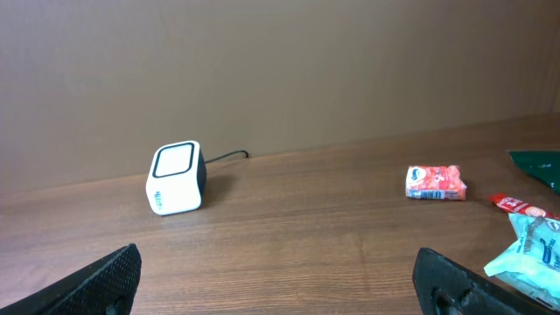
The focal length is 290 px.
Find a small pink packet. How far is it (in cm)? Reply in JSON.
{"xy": [435, 183], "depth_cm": 39.0}
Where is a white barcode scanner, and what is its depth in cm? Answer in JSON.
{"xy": [176, 180], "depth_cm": 47.2}
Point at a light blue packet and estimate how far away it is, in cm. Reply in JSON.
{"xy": [535, 247], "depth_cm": 25.8}
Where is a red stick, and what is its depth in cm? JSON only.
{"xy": [521, 204], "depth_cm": 34.4}
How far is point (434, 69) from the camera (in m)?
0.551
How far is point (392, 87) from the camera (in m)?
0.571
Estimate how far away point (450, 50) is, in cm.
53.5
